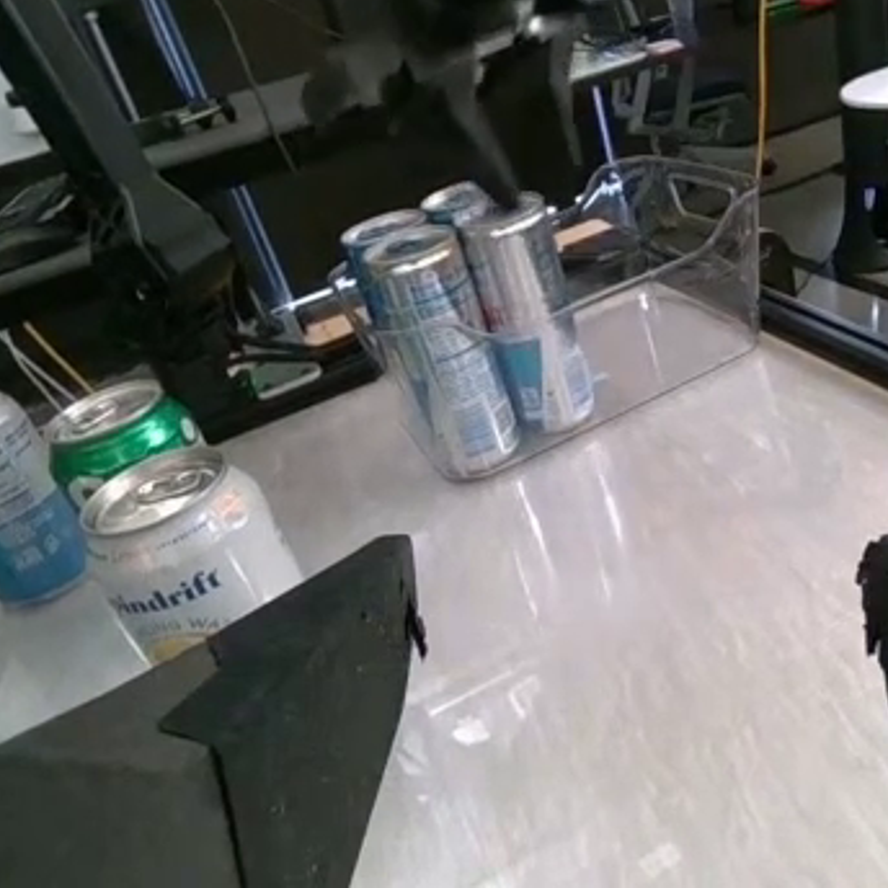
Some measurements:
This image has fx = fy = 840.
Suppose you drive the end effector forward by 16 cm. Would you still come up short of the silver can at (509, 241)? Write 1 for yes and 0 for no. 1
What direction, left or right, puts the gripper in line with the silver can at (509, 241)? left
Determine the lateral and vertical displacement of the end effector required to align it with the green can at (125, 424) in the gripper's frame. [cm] left: 21.0 cm, down: 7.4 cm
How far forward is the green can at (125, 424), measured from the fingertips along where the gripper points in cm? approx. 25.3 cm
